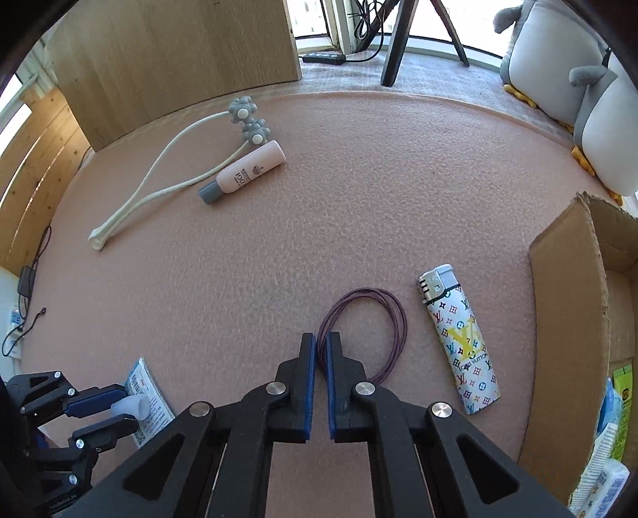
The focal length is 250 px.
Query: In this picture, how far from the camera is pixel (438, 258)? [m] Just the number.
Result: 0.135
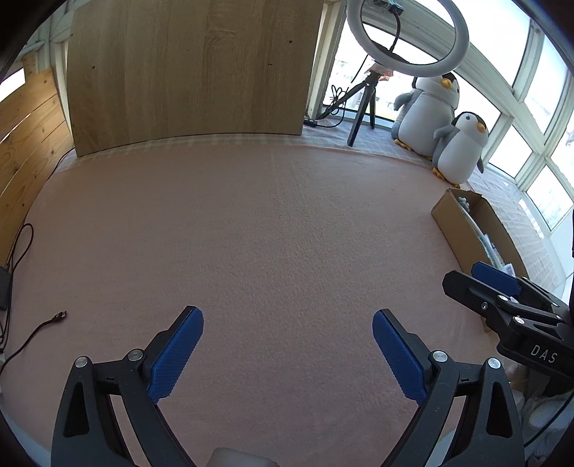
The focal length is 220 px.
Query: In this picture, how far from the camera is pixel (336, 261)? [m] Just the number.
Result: 0.264
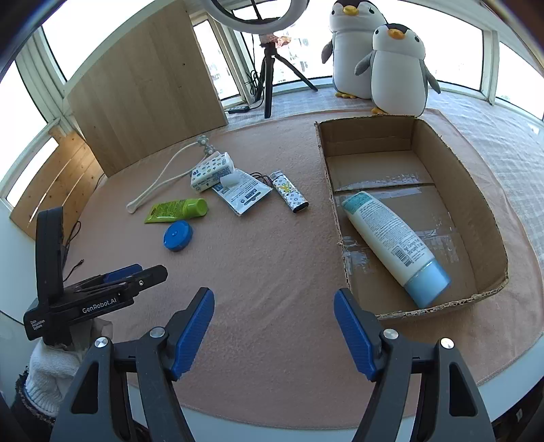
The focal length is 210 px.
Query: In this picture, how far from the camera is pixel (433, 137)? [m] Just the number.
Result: 0.202
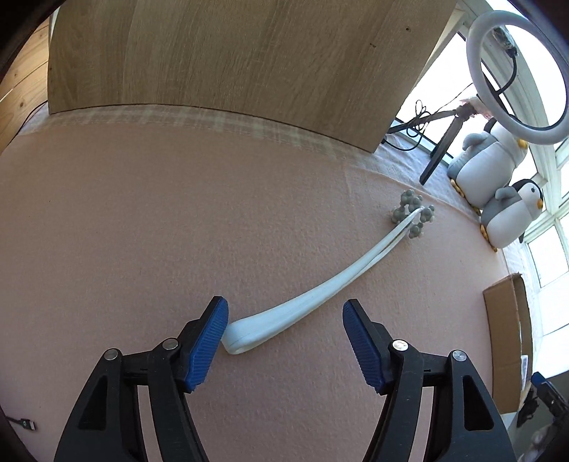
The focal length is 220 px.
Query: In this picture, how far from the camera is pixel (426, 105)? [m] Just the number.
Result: 0.305
